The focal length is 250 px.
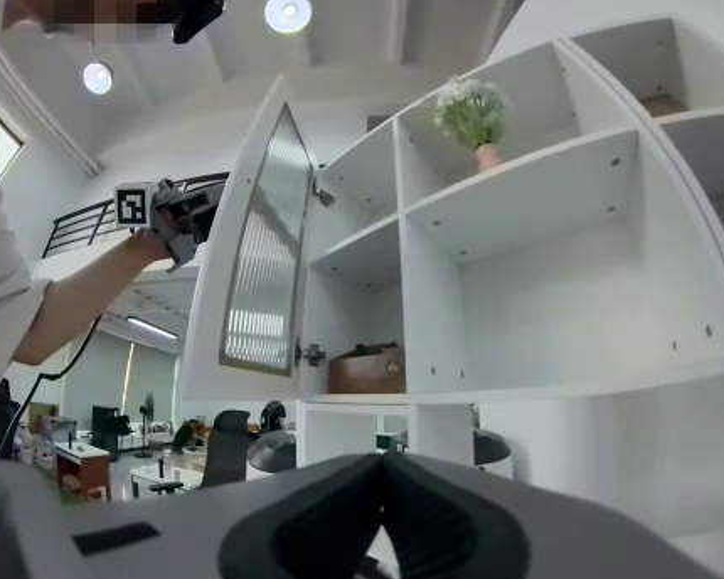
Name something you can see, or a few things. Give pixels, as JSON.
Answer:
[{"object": "door", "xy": [266, 246]}]

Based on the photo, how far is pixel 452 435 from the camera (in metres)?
0.368

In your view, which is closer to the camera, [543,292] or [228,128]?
[543,292]

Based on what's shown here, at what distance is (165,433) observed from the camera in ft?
11.924

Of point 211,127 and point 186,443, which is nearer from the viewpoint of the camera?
point 211,127

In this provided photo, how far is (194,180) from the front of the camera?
2.769 m

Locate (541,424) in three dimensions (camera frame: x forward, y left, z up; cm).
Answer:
(88.5, -81.3, -60.3)

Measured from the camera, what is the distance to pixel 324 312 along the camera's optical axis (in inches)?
24.07

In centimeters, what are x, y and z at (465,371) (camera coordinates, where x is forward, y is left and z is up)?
(47.7, -21.3, -16.6)

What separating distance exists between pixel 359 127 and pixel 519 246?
3.361m

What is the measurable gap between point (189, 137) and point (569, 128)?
4.134 metres

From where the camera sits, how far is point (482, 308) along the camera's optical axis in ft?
1.731

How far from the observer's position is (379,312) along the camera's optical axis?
72.0 cm

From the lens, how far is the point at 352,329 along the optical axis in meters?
0.665

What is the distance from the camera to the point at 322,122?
10.169ft

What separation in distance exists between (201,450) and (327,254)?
15.885 ft

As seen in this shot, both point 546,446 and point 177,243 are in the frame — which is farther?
point 546,446

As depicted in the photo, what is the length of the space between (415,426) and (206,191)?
0.463 meters
